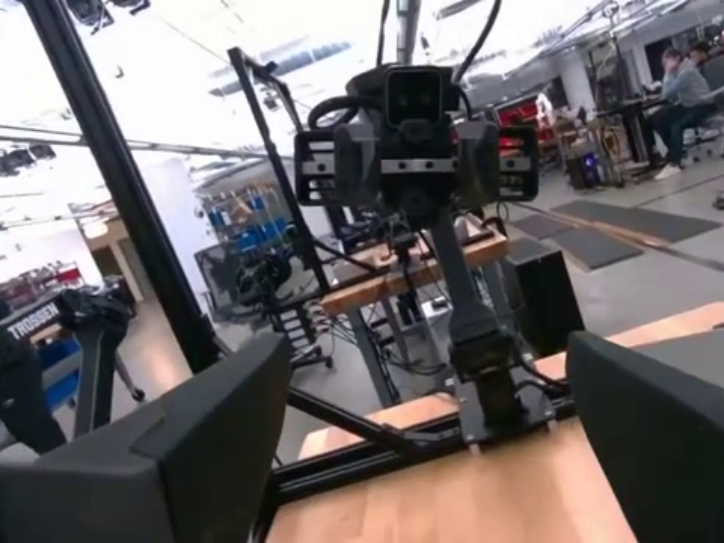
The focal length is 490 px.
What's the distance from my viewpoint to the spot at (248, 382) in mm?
79 millimetres

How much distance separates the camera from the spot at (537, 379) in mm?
676 millimetres

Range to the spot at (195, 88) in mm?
4332 millimetres

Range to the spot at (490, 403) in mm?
642 millimetres

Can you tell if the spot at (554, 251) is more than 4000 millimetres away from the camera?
no

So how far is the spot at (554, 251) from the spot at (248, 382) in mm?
2432 millimetres

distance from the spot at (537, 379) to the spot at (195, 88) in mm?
4408 millimetres

